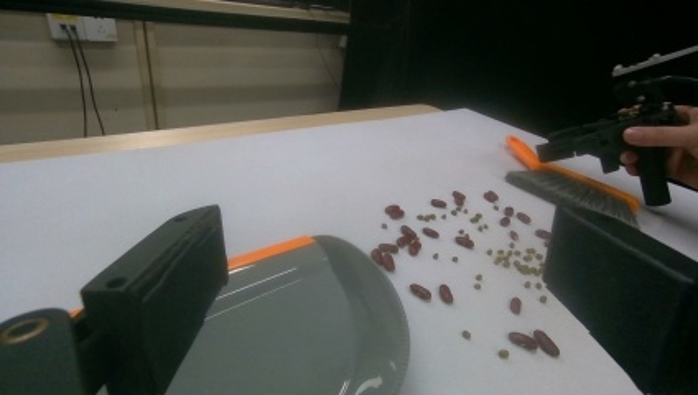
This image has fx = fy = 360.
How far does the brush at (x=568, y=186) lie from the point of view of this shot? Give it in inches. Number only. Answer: 16.7
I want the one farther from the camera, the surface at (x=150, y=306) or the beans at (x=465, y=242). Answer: beans at (x=465, y=242)
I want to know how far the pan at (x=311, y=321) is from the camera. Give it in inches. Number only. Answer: 8.3
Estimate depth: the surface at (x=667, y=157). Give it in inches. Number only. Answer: 15.0
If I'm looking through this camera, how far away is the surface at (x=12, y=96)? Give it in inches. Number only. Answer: 42.1
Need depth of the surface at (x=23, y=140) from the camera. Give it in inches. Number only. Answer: 44.5
